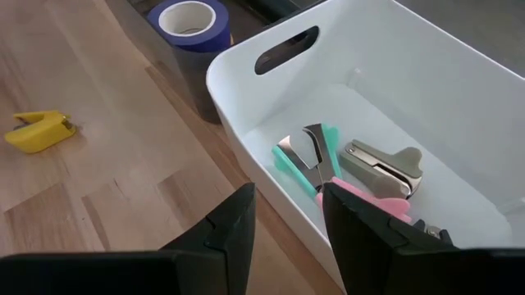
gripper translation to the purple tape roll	7.6cm left, 7.7cm up, 14.3cm forward
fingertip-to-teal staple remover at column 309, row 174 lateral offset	1.6cm right
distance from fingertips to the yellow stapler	20.1cm
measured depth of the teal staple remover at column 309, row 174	17.8cm
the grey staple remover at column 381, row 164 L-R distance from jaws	6.5cm right
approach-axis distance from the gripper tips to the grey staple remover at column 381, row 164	6.7cm
